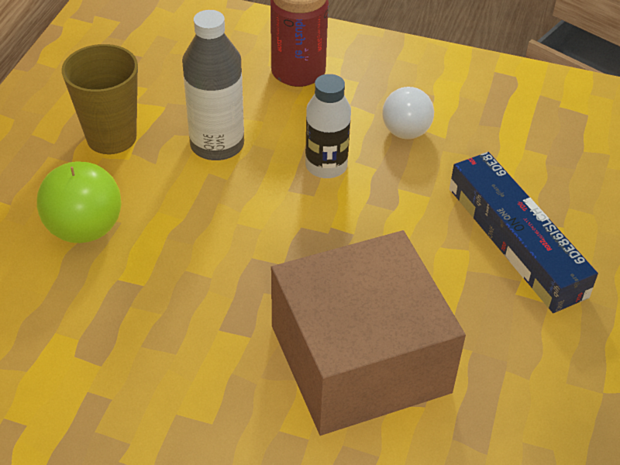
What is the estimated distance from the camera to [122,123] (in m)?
1.060

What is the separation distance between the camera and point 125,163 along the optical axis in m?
1.081

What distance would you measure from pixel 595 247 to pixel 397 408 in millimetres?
288

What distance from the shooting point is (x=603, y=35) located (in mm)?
2065

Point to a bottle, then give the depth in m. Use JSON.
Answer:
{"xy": [328, 128], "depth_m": 1.019}

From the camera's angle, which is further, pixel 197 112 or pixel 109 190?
pixel 197 112

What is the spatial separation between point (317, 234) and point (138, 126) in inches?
10.01

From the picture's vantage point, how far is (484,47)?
88.84 inches

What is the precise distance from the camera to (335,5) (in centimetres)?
235.5

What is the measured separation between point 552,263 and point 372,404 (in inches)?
9.06

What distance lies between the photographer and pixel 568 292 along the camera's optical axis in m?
0.939

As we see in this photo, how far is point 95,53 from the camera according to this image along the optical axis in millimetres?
1065

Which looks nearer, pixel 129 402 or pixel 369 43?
pixel 129 402

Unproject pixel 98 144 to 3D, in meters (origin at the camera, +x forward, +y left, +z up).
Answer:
(1.078, 0.227, 0.094)

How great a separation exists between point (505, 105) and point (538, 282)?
278 mm

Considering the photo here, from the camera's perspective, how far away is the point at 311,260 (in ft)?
2.880

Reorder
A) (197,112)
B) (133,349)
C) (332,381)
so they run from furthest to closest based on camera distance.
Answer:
(197,112), (133,349), (332,381)

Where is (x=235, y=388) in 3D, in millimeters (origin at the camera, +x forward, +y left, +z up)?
(892, 66, -139)
